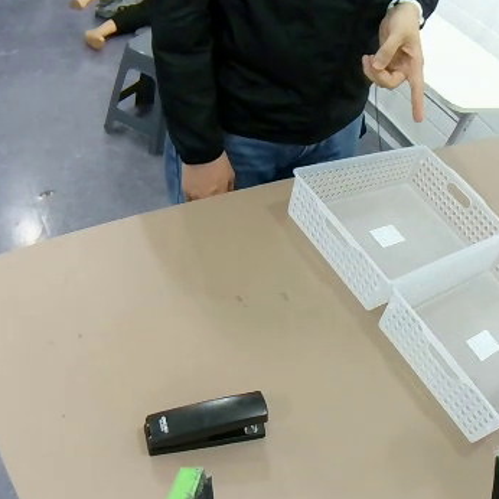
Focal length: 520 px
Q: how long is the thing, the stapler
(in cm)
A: Measured along its longest side, the stapler is about 11.6 cm.
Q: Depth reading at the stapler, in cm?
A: From the viewpoint of this photo, the stapler is 46.6 cm away.
